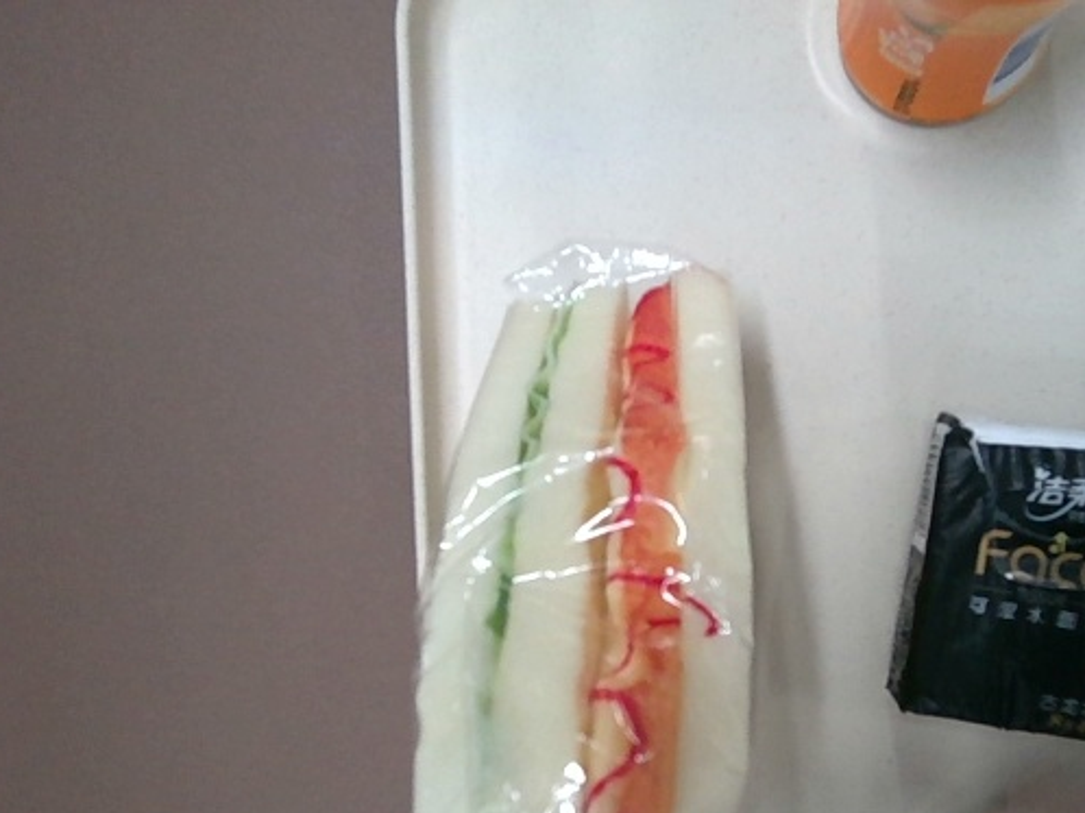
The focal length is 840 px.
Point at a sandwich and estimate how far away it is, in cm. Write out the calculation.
Location: (578, 654)
Opposite edges: (420, 641), (751, 655)
Size in the image = √((751 - 420)² + (655 - 641)²) = 331 px
True size ≈ 4.9 cm
Distance = focal length × true size / size in the image = 840 × 4.9 / 331 = 12.4 cm
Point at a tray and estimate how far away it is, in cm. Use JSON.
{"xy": [850, 325], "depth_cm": 21.7}
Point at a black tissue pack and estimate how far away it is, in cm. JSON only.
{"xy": [1035, 580], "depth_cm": 19.0}
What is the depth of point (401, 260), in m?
0.233
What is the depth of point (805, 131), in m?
0.213
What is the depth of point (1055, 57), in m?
0.204
